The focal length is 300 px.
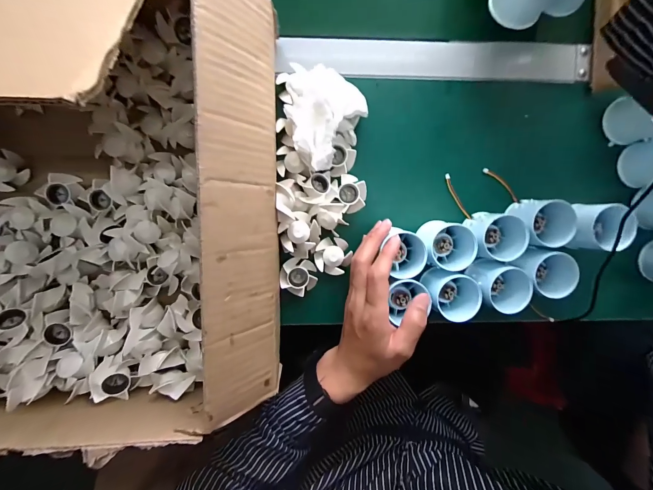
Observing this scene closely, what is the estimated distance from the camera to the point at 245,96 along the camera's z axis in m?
0.270

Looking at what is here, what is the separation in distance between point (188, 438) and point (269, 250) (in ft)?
0.587

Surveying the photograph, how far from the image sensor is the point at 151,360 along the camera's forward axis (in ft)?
1.051

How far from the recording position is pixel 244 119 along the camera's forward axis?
26.9 cm

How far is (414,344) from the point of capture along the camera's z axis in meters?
0.305

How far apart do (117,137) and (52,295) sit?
0.182 metres

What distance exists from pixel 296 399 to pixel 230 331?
14.5cm

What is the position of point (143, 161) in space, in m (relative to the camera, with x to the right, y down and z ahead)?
(-0.197, -0.090, 0.328)

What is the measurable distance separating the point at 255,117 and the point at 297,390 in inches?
12.08

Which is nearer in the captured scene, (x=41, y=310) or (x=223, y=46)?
(x=223, y=46)

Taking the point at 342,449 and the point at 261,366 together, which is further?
the point at 342,449

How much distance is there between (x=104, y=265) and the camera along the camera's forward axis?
1.061 feet

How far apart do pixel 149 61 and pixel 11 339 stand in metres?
0.307

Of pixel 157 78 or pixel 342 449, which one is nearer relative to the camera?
pixel 157 78

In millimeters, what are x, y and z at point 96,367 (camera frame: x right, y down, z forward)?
(-235, 126, 313)

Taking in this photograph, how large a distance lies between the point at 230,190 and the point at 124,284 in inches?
6.84

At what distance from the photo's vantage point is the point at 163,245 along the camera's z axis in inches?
13.03

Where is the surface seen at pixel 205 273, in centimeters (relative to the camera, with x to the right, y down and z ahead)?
(-9.9, 2.3, 24.8)

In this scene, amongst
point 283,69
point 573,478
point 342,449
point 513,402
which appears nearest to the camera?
point 283,69

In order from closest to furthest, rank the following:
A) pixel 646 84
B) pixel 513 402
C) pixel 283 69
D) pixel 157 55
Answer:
pixel 646 84, pixel 157 55, pixel 283 69, pixel 513 402

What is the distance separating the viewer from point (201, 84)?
0.771 ft

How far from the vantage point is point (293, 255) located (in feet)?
1.193

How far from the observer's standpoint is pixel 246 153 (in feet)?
0.883
